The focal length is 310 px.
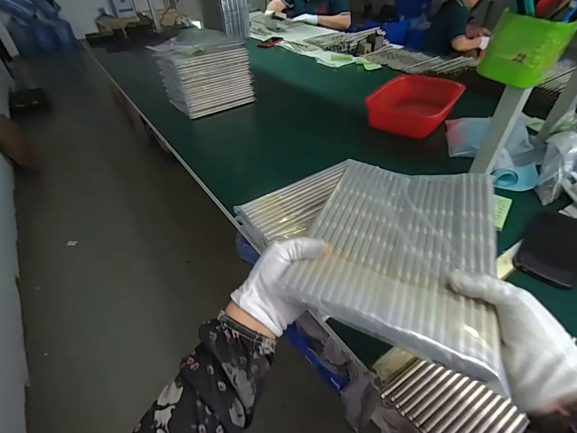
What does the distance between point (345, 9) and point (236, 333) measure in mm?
2622

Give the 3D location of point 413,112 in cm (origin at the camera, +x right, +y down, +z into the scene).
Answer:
(36.9, -30.7, 91.5)

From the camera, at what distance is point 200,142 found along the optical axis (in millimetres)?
1060

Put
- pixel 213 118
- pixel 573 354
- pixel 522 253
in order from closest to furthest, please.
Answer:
pixel 573 354 → pixel 522 253 → pixel 213 118

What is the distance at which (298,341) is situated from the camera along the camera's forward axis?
1.038 meters

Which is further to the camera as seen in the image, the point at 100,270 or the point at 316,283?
the point at 100,270

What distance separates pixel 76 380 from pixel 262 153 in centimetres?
146.1

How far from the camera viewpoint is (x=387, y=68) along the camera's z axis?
4.348ft

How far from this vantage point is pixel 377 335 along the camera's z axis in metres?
0.255

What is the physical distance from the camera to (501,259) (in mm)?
506

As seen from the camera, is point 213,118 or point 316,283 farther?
point 213,118

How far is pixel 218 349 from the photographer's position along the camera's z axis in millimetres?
266

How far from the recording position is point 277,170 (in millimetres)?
1193

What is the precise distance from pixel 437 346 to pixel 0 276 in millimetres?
1574

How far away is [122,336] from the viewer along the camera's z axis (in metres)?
1.757

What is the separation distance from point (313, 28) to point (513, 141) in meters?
1.880

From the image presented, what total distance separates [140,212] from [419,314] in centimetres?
203.8

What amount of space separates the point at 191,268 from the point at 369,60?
1706 mm

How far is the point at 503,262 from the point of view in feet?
1.647

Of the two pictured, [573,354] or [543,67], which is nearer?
[573,354]

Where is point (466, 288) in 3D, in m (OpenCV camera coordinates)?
(0.148, 0.059, 0.258)

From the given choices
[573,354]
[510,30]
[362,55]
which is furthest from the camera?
[362,55]

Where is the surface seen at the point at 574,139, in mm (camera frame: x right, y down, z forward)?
(533, -144, 579)
